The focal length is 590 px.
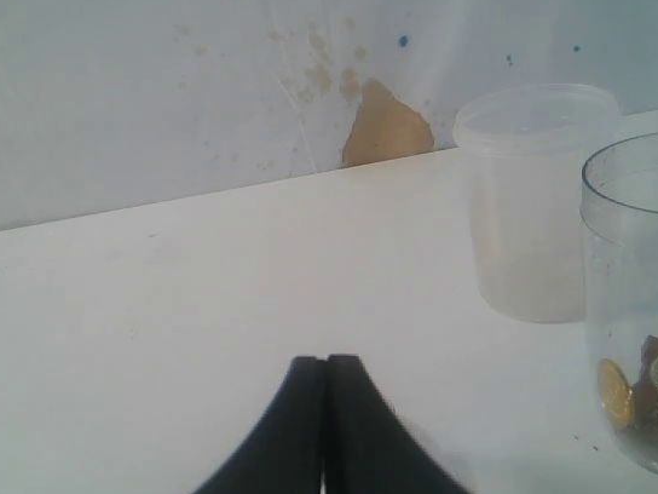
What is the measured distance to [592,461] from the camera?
31.6 centimetres

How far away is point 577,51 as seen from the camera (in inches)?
25.16

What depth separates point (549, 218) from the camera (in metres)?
0.366

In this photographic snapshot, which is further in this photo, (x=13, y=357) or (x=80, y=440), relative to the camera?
(x=13, y=357)

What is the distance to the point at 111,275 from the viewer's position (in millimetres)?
576

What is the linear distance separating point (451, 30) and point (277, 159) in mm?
233

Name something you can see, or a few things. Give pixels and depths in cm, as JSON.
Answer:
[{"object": "frosted plastic cup", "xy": [536, 202], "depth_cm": 36.2}]

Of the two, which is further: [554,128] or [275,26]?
[275,26]

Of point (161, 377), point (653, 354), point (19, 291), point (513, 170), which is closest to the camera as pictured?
point (653, 354)

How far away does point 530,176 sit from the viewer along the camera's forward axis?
35.2 centimetres

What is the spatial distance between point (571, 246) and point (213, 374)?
255mm

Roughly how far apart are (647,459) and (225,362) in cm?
26.7

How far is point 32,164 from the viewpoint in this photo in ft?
2.190

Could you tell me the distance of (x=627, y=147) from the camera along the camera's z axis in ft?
0.912

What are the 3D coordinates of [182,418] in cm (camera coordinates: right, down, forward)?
(-9.6, 11.2, 39.3)

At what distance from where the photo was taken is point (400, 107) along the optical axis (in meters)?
0.662

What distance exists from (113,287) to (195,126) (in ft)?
0.675

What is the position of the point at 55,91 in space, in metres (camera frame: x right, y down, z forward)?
(-0.290, -0.165, 0.625)
